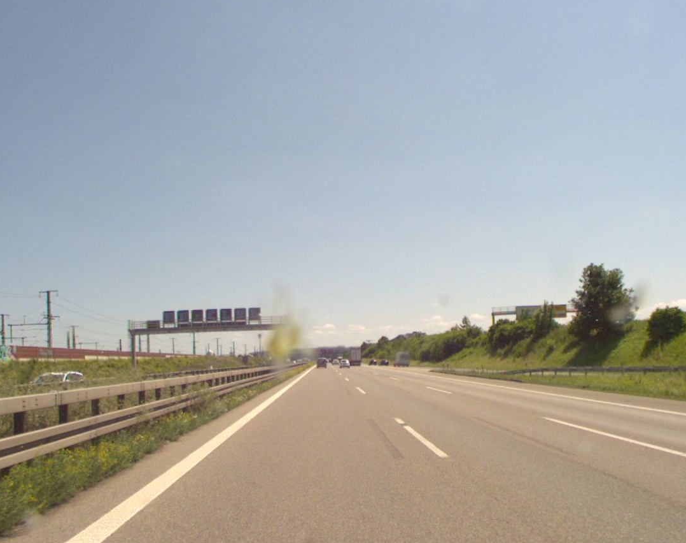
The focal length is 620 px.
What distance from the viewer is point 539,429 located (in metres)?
12.7

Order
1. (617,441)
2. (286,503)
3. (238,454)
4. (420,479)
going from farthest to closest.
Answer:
(617,441) > (238,454) > (420,479) > (286,503)

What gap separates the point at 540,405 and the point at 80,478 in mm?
15568

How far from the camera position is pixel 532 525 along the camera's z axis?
5.39 metres

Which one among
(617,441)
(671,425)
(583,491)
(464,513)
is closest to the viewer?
(464,513)

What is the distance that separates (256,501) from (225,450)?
3.93 meters

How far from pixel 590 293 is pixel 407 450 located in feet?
194

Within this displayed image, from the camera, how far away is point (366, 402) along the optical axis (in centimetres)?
2140

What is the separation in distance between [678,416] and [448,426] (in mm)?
6425

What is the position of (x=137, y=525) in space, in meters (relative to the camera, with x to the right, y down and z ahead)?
(-1.94, 2.34, 5.45)

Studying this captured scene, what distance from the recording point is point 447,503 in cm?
622

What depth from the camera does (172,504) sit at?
6152mm

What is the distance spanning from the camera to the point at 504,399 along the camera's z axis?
22204mm

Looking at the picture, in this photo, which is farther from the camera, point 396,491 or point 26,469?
point 396,491

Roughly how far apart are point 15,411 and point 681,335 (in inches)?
2232

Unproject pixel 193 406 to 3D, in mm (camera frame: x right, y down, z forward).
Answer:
(-3902, 3486, 15612)

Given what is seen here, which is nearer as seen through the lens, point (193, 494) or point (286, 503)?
point (286, 503)

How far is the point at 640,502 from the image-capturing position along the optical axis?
6240mm

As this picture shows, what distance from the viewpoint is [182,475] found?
7983 millimetres

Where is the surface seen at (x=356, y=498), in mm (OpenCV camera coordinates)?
(144, 2436, 6485)

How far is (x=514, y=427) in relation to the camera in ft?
43.0

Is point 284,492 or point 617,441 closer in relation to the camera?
point 284,492

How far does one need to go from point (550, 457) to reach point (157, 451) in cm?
635
